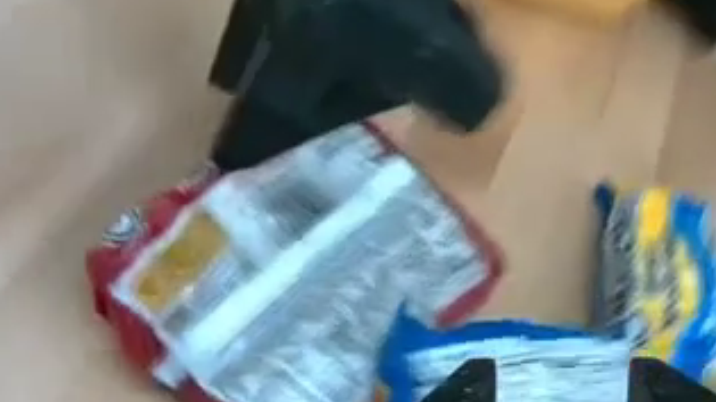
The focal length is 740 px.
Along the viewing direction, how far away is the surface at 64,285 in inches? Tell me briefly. Close to 9.9 in.
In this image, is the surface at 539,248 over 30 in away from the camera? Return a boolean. False
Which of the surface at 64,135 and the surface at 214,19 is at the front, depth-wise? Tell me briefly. The surface at 64,135 is the nearer one.
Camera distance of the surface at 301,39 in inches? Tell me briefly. 7.2 in from the camera.
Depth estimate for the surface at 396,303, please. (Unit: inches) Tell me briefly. It's 10.2 in away.
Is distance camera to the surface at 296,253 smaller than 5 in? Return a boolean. False
